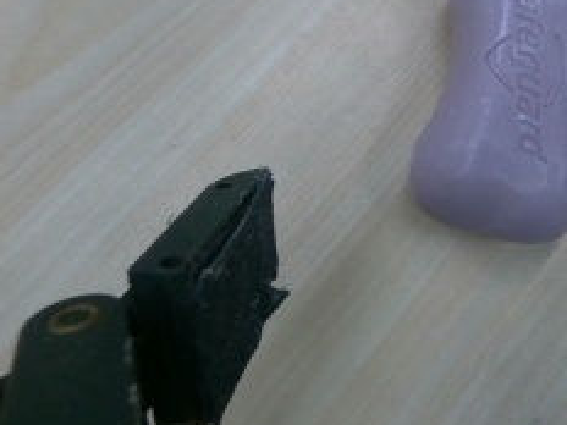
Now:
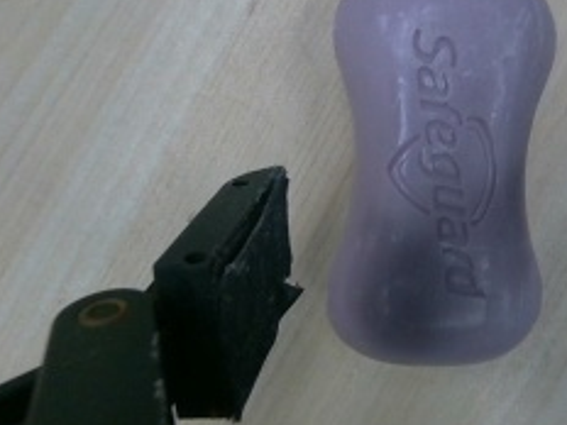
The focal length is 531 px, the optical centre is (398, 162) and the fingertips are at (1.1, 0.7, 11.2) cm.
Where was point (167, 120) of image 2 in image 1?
[298, 26]
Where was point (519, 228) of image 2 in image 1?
out of view
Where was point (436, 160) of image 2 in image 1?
[521, 55]
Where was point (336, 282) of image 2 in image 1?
[425, 142]
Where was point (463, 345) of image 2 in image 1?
[524, 204]
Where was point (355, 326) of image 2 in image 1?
[441, 171]
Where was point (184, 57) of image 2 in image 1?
out of view
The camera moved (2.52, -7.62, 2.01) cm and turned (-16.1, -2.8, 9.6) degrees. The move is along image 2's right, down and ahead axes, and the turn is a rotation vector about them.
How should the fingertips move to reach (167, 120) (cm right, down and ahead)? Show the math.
In image 1: (298, 26)
Lens distortion: small
Corrected for the turn = (298, 26) rotated by (16.1, 2.8, -9.6) degrees = (278, -128)
Disparity in y = -128 - 120 = -248 px
Pixels from centre = -128 - 162 = -290 px
Depth = (focal length × move down - pixels from centre × move ahead) / disparity = (531 × (-7.62) - (-290) × 2.01) / (-248) = (-4046.22 - (-582.9)) / (-248) = -3463.32 / (-248) = 14.0 cm
Right of the camera = (x - centre x) × depth / focal length = (167 - 398) × 14.0 / 531 = -6.1 cm
Down from the camera = (y - centre y) × depth / focal length = (120 - 162) × 14.0 / 531 = -1.1 cm
From the fingertips = (right, down, depth) - fingertips = (-6.1, -1.1, 14.0) - (1.1, 0.7, 11.2) = (-7.2, -1.8, 2.8) cm
Between the fingers? no
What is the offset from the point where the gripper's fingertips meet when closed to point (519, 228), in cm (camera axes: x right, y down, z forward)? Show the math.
In image 1: out of view, so can't triangulate
Depth by eye ≈ 12.0 cm
Right of the camera = (x - centre x) × depth / focal length = (519 - 398) × 12.0 / 531 = 2.7 cm
Down from the camera = (y - centre y) × depth / focal length = (228 - 162) × 12.0 / 531 = 1.5 cm
From the fingertips = (right, down, depth) - fingertips = (2.7, 1.5, 12.0) - (1.1, 0.7, 11.2) = (1.6, 0.8, 0.8) cm
Between the fingers? maybe
